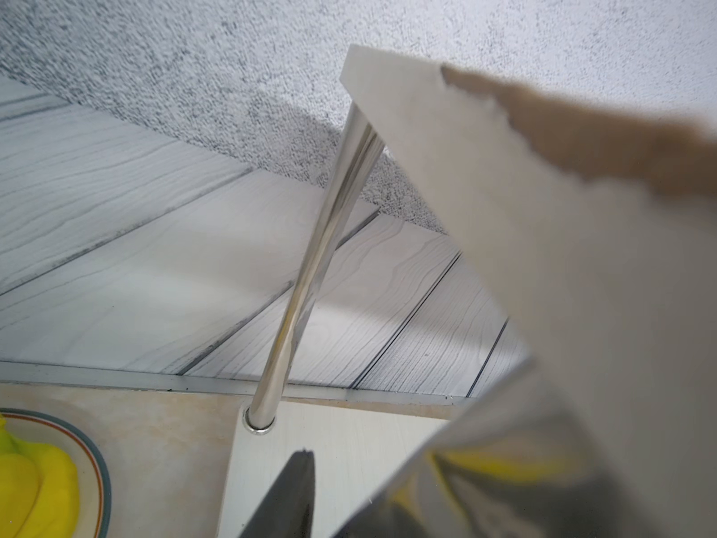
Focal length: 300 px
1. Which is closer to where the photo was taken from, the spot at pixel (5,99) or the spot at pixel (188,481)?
spot at pixel (5,99)
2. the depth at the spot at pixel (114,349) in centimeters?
31
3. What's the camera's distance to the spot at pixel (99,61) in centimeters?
19
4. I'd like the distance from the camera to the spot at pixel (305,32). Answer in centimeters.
21
